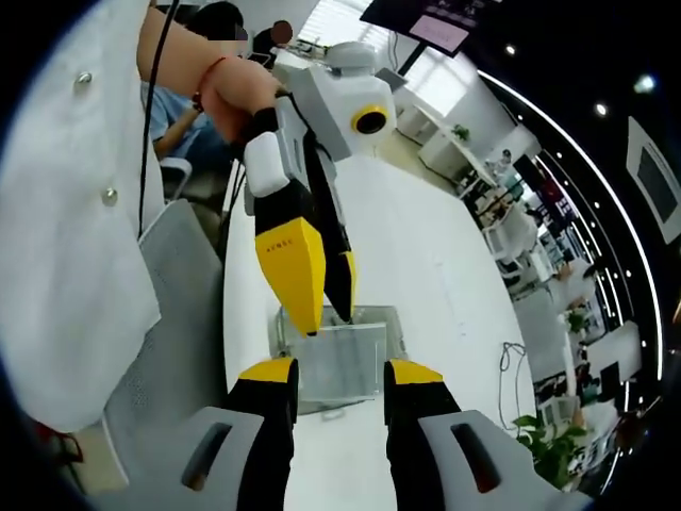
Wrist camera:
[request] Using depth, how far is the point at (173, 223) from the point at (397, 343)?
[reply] 40.3 centimetres
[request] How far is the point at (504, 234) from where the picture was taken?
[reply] 178.2 centimetres
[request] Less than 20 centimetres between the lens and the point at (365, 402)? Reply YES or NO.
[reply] NO
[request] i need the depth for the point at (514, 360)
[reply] 64.4 centimetres
